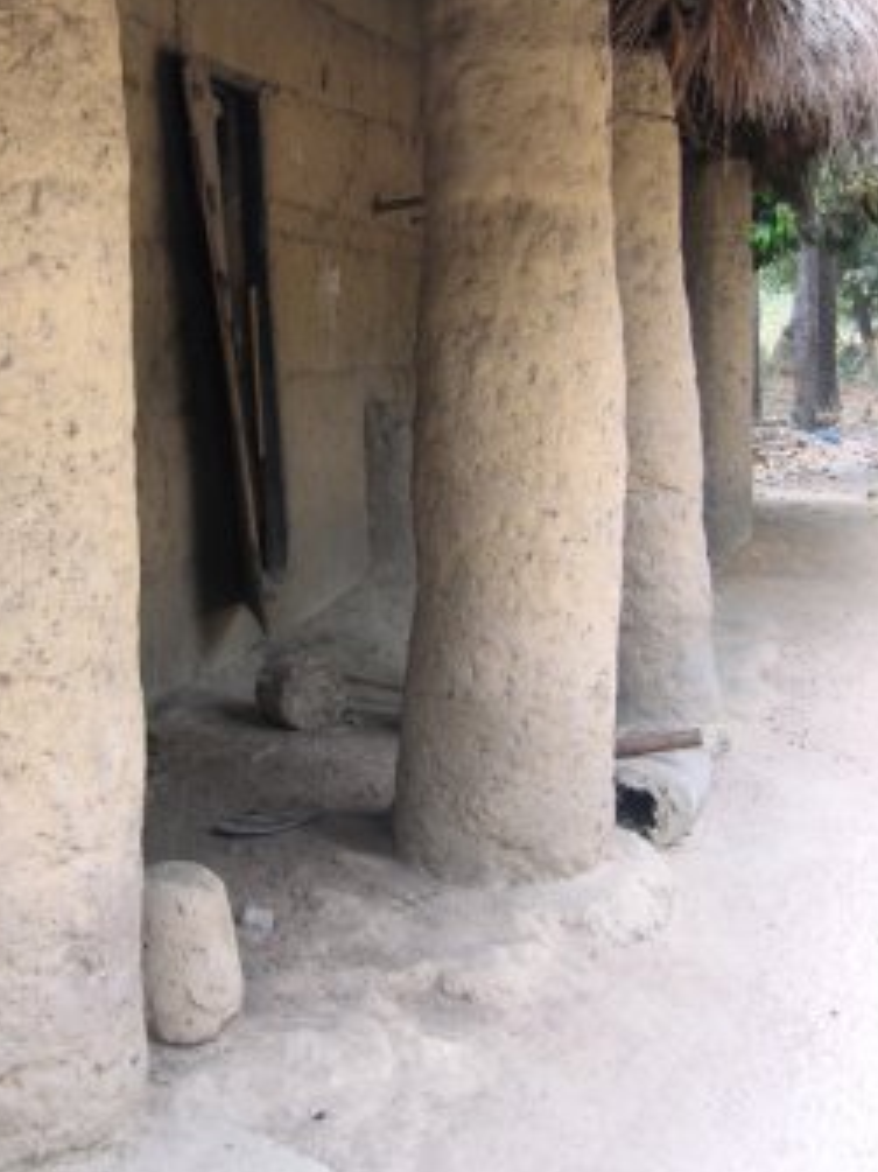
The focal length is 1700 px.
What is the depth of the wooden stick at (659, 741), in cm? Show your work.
Opposite edges: (614, 745), (704, 740)
Physical span ≈ 25.7 cm
Apparent span = √((704 - 614)² + (745 - 740)²) = 90 px
Depth = focal length · physical span / apparent span = 1700 · 25.7 / 90 = 485.4 cm
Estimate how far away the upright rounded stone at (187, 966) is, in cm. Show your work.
Opposite edges: (185, 860), (196, 1047)
Physical span ≈ 33.1 cm
Apparent span = √((196 - 185)² + (1047 - 860)²) = 187 px
Depth = focal length · physical span / apparent span = 1700 · 33.1 / 187 = 300.9 cm
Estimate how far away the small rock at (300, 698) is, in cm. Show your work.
Opposite edges: (254, 693), (348, 693)
Physical span ≈ 27.7 cm
Apparent span = 348 - 254 = 94 px
Depth = focal length · physical span / apparent span = 1700 · 27.7 / 94 = 501.0 cm
